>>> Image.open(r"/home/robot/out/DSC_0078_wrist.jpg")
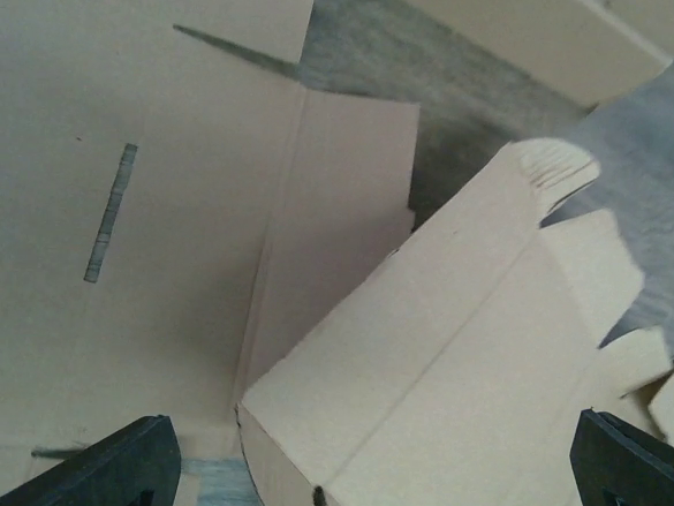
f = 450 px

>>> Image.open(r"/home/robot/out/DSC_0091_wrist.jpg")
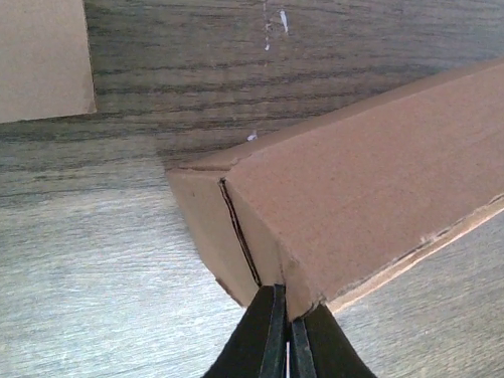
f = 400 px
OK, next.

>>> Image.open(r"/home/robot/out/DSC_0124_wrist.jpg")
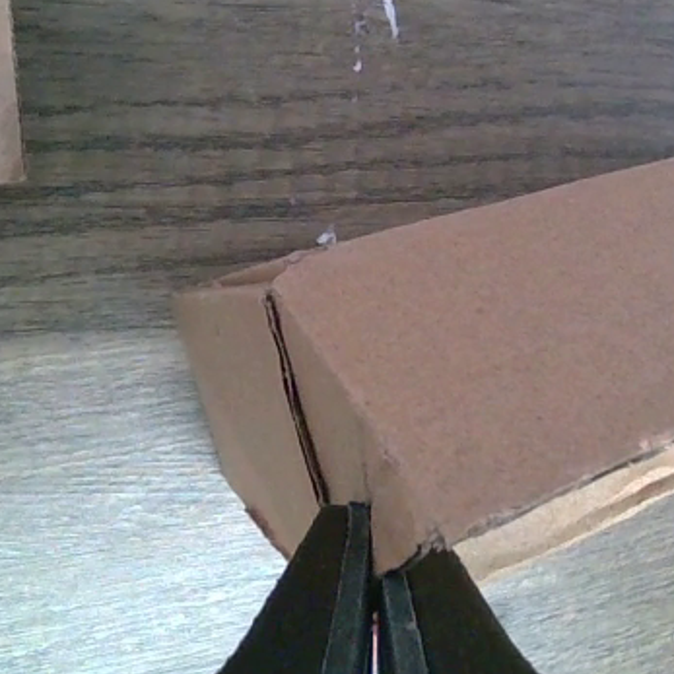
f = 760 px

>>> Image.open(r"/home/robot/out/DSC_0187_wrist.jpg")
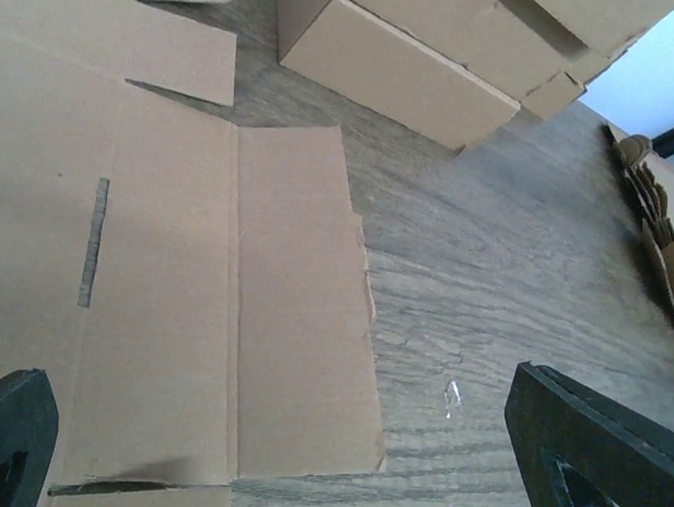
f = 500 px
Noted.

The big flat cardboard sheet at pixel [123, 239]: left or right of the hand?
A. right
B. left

B.

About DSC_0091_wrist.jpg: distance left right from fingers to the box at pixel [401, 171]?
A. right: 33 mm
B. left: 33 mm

A.

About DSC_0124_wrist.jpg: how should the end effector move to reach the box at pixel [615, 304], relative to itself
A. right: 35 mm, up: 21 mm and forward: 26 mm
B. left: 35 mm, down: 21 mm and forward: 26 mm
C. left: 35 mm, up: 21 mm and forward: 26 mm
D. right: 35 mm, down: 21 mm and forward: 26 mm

A.

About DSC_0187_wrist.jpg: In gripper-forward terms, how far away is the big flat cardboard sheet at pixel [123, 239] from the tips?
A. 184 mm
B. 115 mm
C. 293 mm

B.

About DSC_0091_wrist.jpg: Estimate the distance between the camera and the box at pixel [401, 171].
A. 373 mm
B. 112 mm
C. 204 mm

B.

